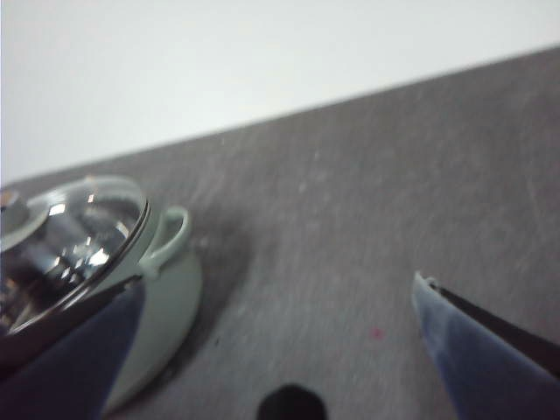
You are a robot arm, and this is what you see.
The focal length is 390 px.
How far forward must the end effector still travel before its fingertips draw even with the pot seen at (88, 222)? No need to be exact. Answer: 12 inches
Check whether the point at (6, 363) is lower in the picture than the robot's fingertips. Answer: Yes
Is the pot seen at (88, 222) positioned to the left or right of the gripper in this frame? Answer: Left
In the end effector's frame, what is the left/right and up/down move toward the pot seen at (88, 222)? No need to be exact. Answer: 9 inches left, 4 inches down
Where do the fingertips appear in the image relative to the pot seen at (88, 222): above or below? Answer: Below
